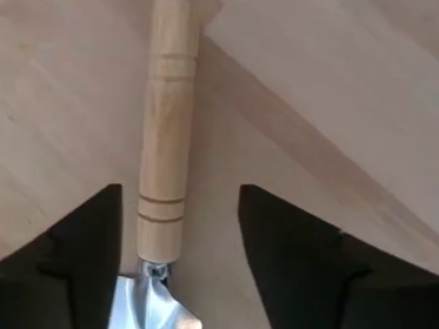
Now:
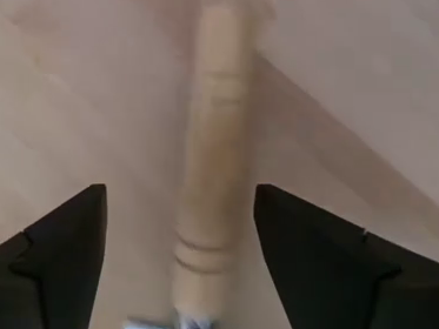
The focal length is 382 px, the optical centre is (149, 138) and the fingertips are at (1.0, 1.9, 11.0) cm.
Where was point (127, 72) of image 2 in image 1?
[95, 56]
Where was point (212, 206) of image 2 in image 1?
[166, 166]
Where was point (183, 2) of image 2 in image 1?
out of view
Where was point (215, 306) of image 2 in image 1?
[172, 252]
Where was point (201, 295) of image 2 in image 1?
[159, 243]
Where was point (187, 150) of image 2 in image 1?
[145, 121]
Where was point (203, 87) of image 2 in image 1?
[157, 68]
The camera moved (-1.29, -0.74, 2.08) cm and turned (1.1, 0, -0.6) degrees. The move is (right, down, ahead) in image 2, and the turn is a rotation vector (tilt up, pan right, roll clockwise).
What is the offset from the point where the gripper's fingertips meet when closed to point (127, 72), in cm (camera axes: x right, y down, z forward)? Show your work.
In image 1: (95, 56)
Lens distortion: small
With the camera's turn undone = (95, 56) rotated by (-1.1, 0, 0.6) degrees = (96, 63)
Parallax in x = 96 - 127 = -31 px
Pixels from centre = 96 - 149 = -53 px
Depth = (focal length * move right - pixels from centre * move ahead) / parallax = (382 * (-1.29) - (-53) * 2.08) / (-31) = (-492.78 - (-110.24)) / (-31) = -382.54 / (-31) = 12.3 cm
Right of the camera = (x - centre x) * depth / focal length = (127 - 149) * 12.3 / 382 = -0.7 cm
Down from the camera = (y - centre y) * depth / focal length = (72 - 138) * 12.3 / 382 = -2.1 cm
Offset = (right, down, depth) - fingertips = (-0.7, -2.1, 12.3) - (1.0, 1.9, 11.0) = (-1.7, -4.0, 1.3) cm
Between the fingers? no
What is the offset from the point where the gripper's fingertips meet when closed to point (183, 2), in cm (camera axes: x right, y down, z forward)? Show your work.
In image 1: out of view, so can't triangulate
Depth ~ 12.7 cm
Right of the camera = (x - centre x) * depth / focal length = (183 - 149) * 12.7 / 382 = 1.1 cm
Down from the camera = (y - centre y) * depth / focal length = (2 - 138) * 12.7 / 382 = -4.5 cm
Offset = (right, down, depth) - fingertips = (1.1, -4.5, 12.7) - (1.0, 1.9, 11.0) = (0.1, -6.4, 1.7) cm
Between the fingers? no
